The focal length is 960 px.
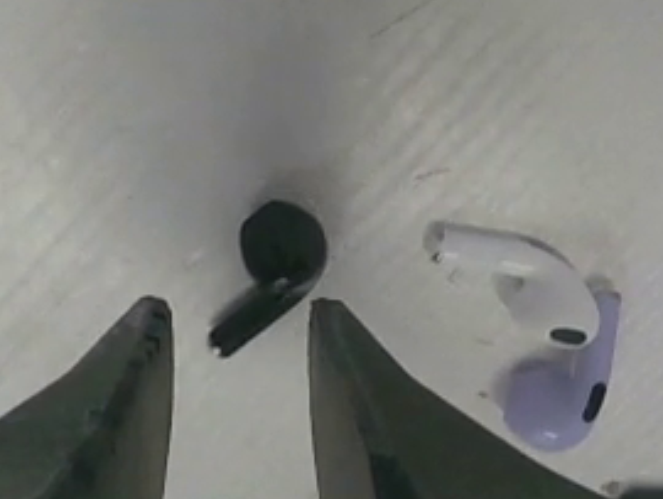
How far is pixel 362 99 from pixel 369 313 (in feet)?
0.136

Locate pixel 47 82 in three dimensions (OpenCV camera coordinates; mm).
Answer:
(-50, -29, 162)

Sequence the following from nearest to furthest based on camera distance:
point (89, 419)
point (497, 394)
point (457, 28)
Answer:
point (89, 419), point (457, 28), point (497, 394)

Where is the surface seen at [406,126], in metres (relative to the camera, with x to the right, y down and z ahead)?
(0.013, -0.022, 0.171)

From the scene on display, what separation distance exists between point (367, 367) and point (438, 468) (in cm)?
3.0

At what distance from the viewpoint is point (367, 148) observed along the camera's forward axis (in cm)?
17.1

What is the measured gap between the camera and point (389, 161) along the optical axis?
0.567ft

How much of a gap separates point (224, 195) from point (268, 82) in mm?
22

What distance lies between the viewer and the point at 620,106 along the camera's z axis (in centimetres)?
17.2

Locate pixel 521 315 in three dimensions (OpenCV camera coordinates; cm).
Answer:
(3.4, 1.2, 17.9)

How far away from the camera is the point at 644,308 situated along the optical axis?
7.40 inches

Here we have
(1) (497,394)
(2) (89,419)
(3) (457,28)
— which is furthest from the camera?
(1) (497,394)

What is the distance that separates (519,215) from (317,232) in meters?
0.038

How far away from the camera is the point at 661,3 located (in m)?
0.166

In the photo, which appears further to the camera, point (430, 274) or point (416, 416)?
point (430, 274)

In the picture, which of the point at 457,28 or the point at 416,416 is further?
the point at 457,28

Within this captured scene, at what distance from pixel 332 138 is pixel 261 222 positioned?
20 millimetres

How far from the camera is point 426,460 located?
0.087 meters

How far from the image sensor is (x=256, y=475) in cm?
19.6

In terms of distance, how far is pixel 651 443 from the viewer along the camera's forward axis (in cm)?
19.9

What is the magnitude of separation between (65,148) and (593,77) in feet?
0.308

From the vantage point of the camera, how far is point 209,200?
0.567 ft
